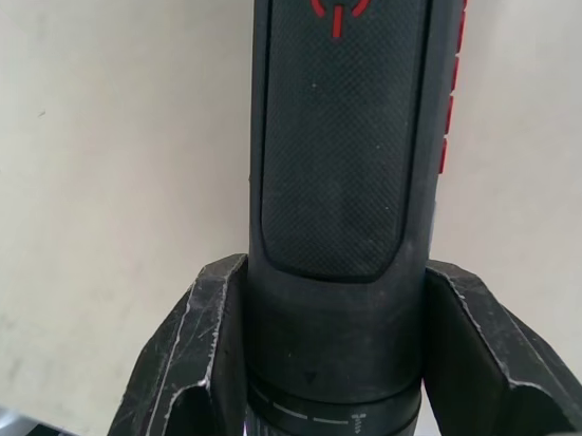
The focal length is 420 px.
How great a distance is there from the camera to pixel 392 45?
0.207 feet

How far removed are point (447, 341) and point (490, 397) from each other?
0.53 inches

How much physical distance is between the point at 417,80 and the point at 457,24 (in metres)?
0.011

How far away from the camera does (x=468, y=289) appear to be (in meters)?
0.073

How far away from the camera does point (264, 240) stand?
0.074m

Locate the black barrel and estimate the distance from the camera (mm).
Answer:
(345,128), 66 mm

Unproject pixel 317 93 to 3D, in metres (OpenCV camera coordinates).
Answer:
(0.004, -0.020, 0.066)

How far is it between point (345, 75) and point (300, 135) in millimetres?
12

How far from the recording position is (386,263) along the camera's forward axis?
0.071 metres

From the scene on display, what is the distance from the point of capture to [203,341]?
0.209ft

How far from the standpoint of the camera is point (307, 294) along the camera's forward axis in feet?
0.238

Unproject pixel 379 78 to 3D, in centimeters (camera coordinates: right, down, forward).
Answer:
(1.4, -2.2, 6.4)

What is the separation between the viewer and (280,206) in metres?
0.071

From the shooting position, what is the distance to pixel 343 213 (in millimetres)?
69

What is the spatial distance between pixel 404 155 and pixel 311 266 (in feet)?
0.079
